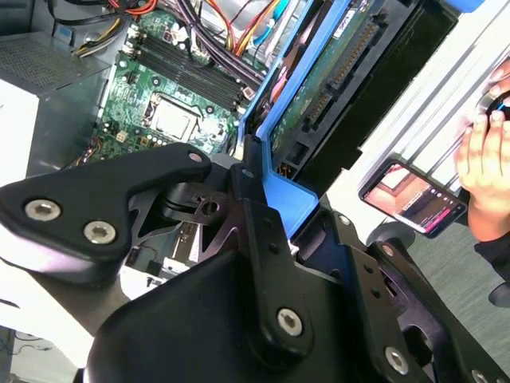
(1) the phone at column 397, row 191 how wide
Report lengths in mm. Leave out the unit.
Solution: 78
